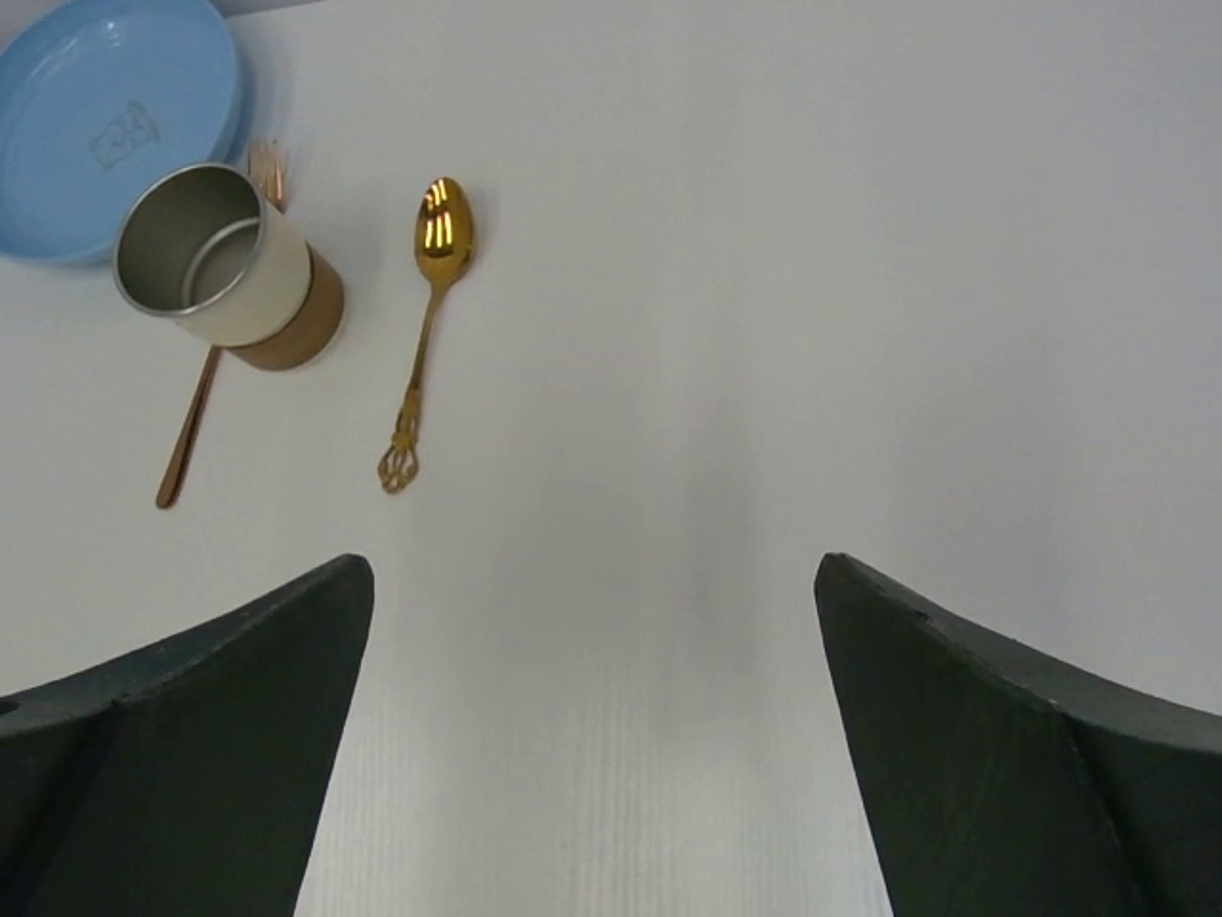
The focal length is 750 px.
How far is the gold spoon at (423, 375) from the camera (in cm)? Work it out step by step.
Actual size ≈ 15.6 cm
Endpoints: (407, 483), (454, 181)
Size in pixels = √((454 - 407)² + (483 - 181)²) = 306 px
Distance from the camera = focal length · actual size / size in pixels = 750 · 15.6 / 306 = 38.2 cm
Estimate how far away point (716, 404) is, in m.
0.347
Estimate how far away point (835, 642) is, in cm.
13.9
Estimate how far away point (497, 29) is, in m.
0.433
